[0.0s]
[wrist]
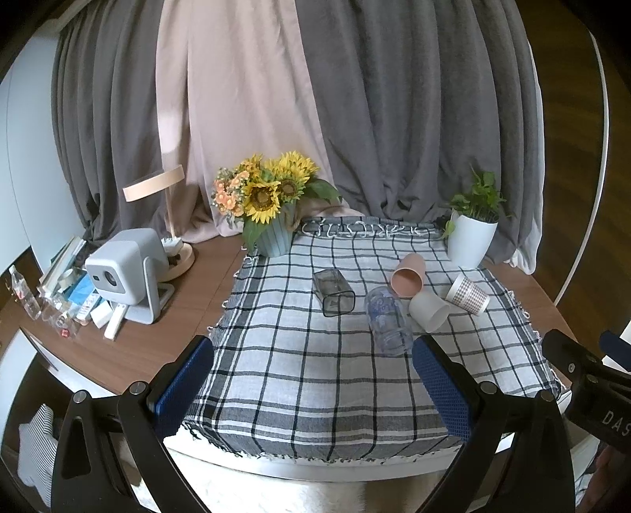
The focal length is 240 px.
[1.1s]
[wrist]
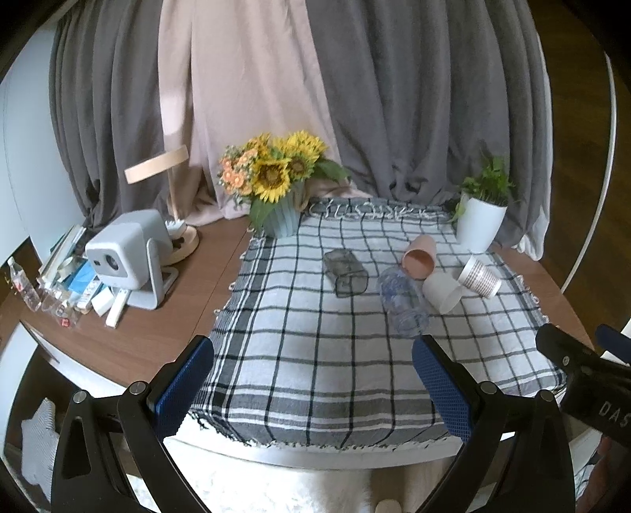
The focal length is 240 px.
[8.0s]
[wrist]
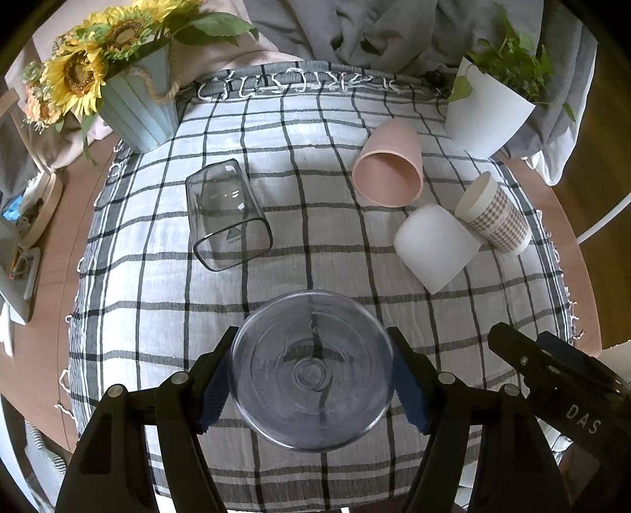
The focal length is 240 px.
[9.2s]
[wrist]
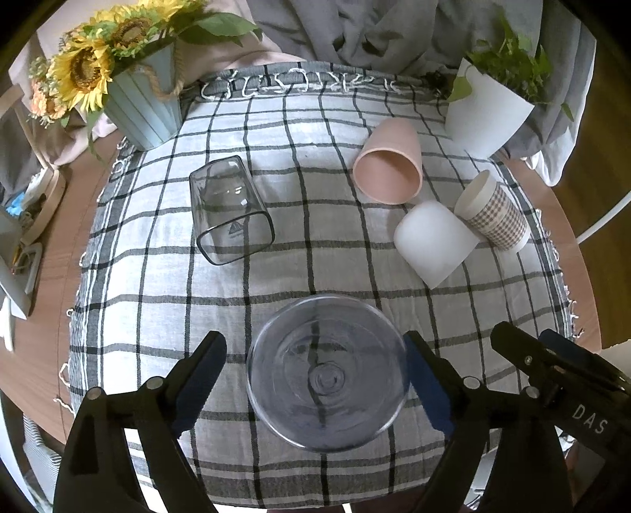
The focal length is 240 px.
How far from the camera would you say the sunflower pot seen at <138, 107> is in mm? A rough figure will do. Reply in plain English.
I'd say 213mm.
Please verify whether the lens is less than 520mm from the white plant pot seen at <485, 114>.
Yes
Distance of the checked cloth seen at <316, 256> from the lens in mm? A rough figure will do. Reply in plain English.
Estimated at 233mm.
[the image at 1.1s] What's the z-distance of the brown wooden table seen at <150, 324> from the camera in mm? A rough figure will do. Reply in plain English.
420mm or so.
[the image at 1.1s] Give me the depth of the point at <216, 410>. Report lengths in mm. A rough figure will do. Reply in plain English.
I'd say 290mm.
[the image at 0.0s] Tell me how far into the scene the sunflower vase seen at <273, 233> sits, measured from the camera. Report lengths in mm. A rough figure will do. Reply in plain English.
It's roughly 618mm from the lens.
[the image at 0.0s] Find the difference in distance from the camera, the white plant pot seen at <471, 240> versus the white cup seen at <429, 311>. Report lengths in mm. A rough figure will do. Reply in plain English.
About 132mm further away.
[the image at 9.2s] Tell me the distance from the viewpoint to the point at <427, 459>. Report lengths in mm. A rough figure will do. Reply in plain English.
Its depth is about 157mm.
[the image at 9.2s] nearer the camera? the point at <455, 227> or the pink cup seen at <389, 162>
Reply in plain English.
The point at <455, 227> sits closer.
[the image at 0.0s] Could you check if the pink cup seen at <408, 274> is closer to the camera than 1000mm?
Yes
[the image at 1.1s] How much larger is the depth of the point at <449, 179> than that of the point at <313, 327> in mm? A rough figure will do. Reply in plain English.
261mm farther.
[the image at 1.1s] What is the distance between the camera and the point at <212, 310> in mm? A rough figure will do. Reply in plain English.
About 453mm from the camera.
